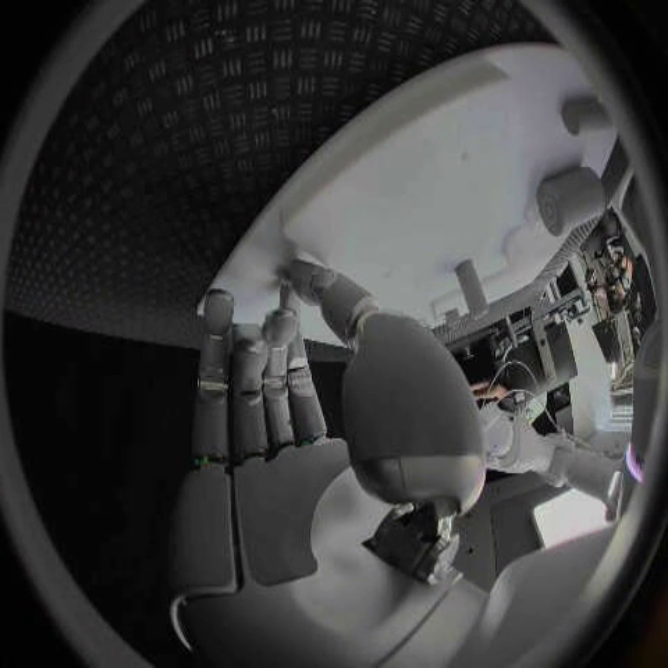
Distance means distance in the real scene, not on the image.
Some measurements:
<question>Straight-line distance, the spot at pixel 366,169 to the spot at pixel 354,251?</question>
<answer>4.5 centimeters</answer>
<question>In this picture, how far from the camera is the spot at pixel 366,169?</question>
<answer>6.2 centimeters</answer>
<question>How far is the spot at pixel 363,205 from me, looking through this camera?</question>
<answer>7.7 centimeters</answer>
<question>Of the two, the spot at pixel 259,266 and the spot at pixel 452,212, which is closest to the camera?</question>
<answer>the spot at pixel 452,212</answer>
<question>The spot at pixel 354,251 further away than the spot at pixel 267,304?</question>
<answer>no</answer>
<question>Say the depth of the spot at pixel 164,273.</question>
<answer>10.3 centimeters</answer>
